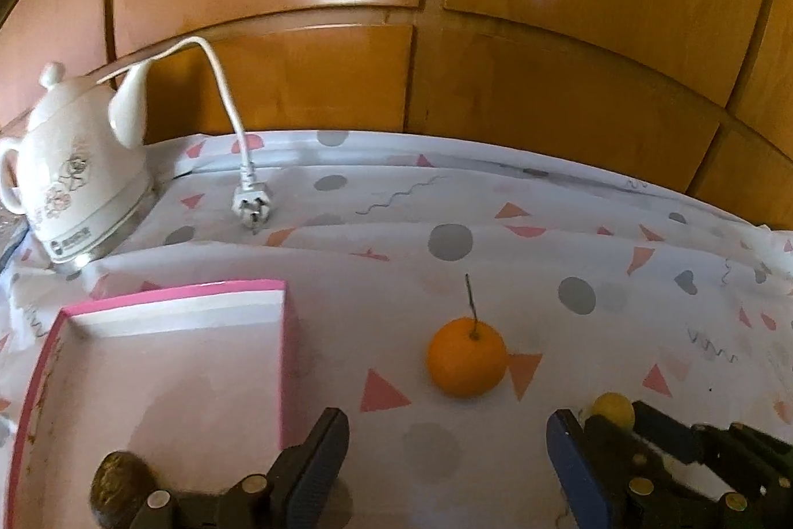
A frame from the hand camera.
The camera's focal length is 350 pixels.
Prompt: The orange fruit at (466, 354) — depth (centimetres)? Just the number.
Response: 16.3

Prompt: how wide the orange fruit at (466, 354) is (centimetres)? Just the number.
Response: 3.9

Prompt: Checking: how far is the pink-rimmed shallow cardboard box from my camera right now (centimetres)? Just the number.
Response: 15.0

